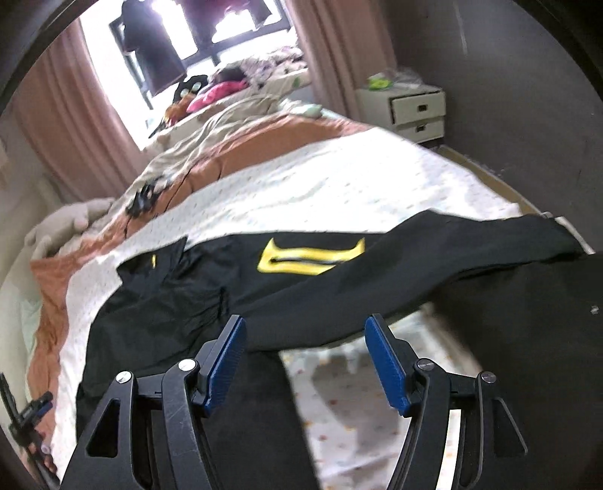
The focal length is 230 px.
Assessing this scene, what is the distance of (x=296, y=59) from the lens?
1168 millimetres

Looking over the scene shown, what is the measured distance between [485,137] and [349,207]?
1.134 meters

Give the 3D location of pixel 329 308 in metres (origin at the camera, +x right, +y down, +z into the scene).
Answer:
(0.026, 0.053, 0.246)

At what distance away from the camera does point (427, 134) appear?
1.103m

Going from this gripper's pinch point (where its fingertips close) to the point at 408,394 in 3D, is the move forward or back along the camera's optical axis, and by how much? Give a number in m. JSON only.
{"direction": "back", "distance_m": 0.066}

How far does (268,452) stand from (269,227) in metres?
0.369

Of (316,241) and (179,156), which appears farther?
(179,156)

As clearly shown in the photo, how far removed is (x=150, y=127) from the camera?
1446mm

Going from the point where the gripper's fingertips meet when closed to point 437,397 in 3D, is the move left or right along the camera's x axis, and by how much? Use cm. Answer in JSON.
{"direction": "right", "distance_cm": 4.0}

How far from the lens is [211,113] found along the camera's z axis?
3.747 feet

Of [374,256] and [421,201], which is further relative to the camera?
[421,201]

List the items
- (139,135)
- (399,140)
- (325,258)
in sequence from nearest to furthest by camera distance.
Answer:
(325,258), (399,140), (139,135)

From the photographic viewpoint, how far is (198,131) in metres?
0.950

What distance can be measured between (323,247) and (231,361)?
0.280m

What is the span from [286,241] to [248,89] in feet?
4.219

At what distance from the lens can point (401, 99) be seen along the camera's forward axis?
2.953ft

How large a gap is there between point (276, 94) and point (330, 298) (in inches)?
55.27

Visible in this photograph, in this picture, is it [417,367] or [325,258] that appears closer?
[417,367]

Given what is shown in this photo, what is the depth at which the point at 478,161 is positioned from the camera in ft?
3.214

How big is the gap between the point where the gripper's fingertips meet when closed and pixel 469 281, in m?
0.141

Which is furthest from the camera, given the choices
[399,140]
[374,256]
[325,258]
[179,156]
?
[179,156]

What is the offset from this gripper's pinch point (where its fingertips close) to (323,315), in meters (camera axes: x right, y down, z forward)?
(0.019, 0.024, 0.114)

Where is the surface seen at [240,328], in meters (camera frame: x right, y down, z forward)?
(-0.032, 0.034, 0.108)

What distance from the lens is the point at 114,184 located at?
111.5 centimetres

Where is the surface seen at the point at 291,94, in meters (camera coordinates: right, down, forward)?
(-0.085, -1.031, 1.190)

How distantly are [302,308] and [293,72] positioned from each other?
59.45 inches

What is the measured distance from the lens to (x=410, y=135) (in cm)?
108.8
